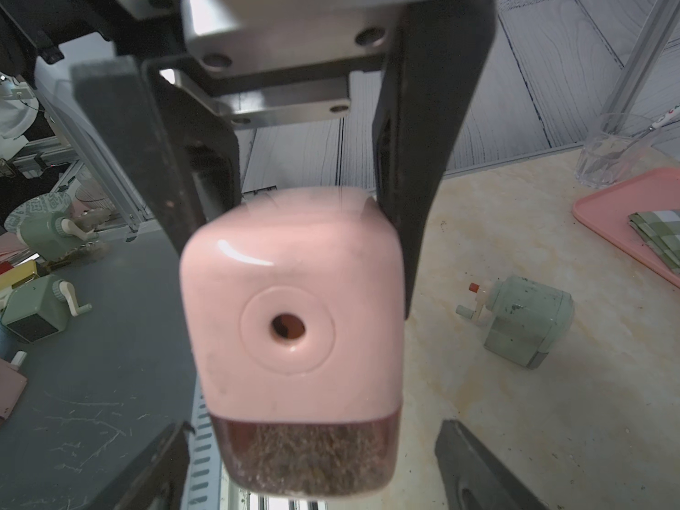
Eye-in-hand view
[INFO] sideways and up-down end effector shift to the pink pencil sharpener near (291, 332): Left 7 mm, then up 40 mm.
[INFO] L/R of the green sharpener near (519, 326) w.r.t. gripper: Right.
